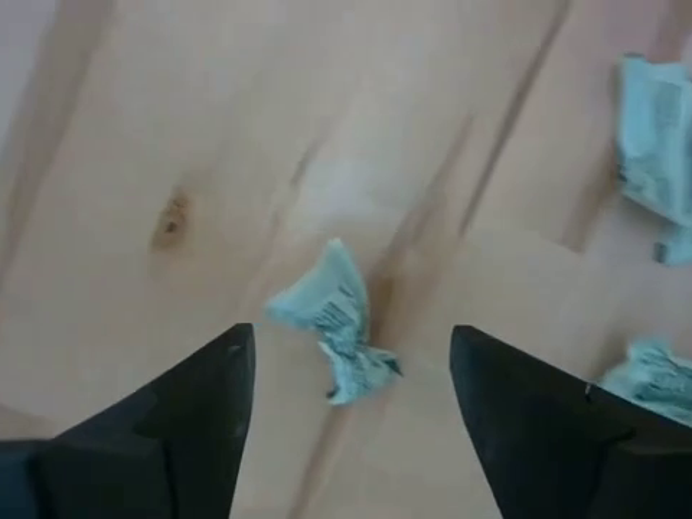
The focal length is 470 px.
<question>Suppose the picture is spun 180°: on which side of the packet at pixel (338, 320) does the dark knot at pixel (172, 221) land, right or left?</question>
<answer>right</answer>
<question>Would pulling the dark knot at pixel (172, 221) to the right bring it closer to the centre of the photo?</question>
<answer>yes</answer>
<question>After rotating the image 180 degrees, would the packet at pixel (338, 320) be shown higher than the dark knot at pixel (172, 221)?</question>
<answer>yes</answer>
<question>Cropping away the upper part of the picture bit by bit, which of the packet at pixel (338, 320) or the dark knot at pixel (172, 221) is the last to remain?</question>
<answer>the packet</answer>
